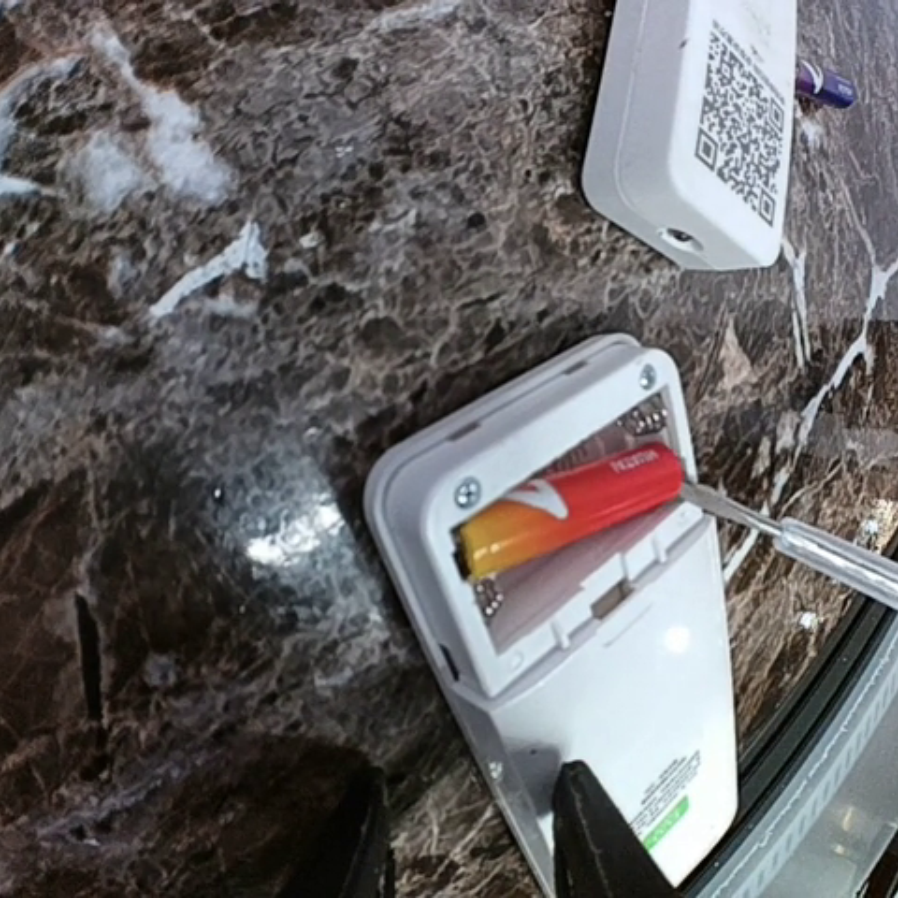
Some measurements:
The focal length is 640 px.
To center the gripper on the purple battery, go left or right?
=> right
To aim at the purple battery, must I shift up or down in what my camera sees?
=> up
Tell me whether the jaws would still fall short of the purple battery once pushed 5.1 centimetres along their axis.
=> yes
